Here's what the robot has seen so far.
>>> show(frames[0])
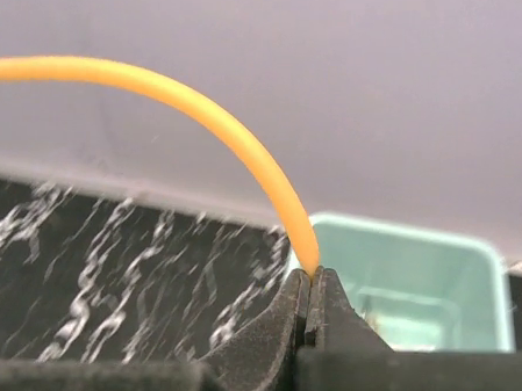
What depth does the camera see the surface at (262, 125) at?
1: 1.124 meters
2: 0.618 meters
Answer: 2: 0.618 meters
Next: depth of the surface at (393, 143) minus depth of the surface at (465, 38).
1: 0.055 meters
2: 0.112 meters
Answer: 2: 0.112 meters
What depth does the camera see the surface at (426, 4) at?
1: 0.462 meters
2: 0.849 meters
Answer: 1: 0.462 meters
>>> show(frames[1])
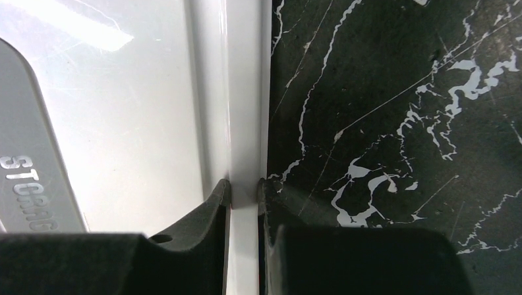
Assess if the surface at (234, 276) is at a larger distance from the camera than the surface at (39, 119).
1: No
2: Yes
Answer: 2: Yes
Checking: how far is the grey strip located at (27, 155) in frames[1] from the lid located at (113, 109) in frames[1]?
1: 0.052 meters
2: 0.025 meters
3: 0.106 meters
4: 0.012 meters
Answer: 1: 0.052 meters
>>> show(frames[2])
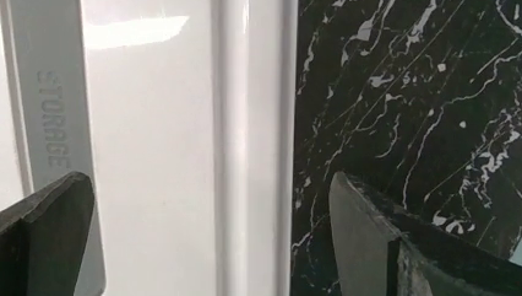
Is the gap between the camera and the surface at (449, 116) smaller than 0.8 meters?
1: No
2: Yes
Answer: 2: Yes
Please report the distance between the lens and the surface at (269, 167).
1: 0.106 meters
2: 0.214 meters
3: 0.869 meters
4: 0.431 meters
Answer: 2: 0.214 meters
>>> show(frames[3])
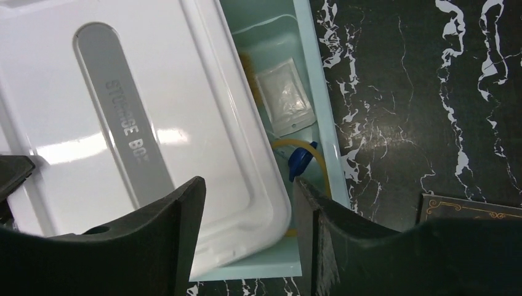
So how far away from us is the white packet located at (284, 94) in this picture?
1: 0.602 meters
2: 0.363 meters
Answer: 2: 0.363 meters
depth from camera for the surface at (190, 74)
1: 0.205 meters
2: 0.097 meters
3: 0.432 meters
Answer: 1: 0.205 meters
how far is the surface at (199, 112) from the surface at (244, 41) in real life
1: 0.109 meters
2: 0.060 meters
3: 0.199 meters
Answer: 3: 0.199 meters
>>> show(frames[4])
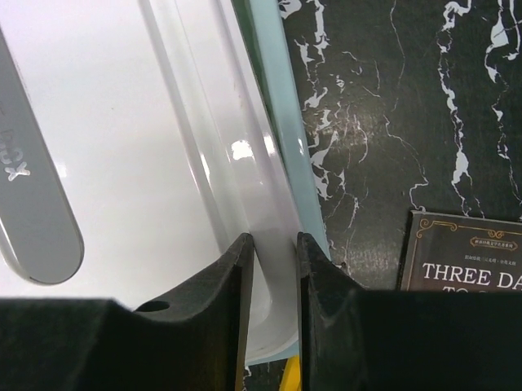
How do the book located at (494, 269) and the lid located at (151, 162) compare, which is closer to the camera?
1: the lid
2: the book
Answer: 1: the lid
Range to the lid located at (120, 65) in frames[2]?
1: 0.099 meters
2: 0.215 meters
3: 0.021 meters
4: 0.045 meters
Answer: 2: 0.215 meters
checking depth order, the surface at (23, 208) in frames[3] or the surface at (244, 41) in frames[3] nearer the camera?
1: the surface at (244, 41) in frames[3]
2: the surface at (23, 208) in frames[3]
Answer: 2: the surface at (23, 208) in frames[3]
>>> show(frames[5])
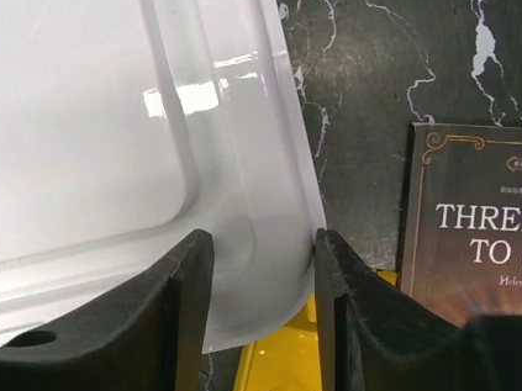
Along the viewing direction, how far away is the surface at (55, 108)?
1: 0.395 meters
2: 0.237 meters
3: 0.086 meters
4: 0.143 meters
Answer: 4: 0.143 meters
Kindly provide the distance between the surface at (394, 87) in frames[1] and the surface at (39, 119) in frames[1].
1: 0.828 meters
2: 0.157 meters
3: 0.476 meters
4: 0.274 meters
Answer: 2: 0.157 meters
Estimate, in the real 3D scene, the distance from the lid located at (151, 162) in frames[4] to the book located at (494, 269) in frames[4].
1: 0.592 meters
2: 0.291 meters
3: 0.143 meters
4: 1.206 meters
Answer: 2: 0.291 meters
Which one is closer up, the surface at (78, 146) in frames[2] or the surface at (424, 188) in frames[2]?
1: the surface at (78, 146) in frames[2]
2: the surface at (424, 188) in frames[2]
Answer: 1: the surface at (78, 146) in frames[2]
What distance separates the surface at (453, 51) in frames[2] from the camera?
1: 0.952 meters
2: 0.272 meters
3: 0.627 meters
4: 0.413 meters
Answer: 4: 0.413 meters
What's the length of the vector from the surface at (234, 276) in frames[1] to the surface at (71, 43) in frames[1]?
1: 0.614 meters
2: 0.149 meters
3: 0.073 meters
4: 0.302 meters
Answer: 2: 0.149 meters
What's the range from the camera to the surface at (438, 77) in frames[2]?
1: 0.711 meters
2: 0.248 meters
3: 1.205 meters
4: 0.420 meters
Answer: 4: 0.420 meters
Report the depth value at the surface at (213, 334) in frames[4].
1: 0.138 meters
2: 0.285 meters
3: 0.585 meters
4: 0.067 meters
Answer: 4: 0.067 meters
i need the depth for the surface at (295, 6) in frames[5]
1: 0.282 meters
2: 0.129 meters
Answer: 1: 0.282 meters
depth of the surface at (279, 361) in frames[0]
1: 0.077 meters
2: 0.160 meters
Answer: 1: 0.077 meters
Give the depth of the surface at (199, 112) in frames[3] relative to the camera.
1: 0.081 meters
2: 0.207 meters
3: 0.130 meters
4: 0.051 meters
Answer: 2: 0.207 meters
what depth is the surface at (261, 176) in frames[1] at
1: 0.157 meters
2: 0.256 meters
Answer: 1: 0.157 meters
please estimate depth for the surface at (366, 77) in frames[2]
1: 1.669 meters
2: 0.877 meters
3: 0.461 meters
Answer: 3: 0.461 meters
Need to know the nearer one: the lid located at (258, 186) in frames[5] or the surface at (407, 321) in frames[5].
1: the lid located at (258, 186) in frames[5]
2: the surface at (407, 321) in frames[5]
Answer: 2: the surface at (407, 321) in frames[5]
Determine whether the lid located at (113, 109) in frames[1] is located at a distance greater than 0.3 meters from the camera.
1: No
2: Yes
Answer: 1: No
